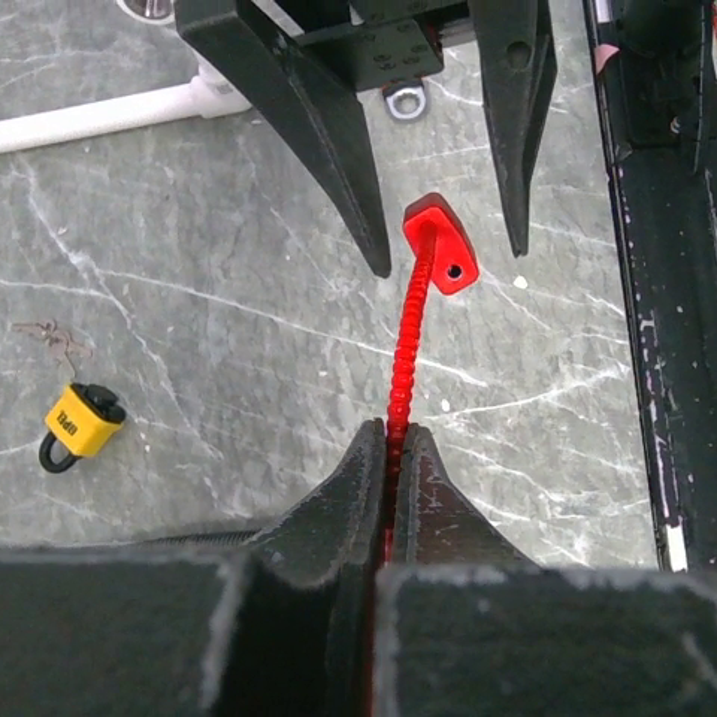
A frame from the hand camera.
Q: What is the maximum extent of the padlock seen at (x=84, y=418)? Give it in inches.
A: 3.0 inches
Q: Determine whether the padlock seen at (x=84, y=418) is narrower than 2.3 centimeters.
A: no
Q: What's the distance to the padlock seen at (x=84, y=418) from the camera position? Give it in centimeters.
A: 46.6 centimeters
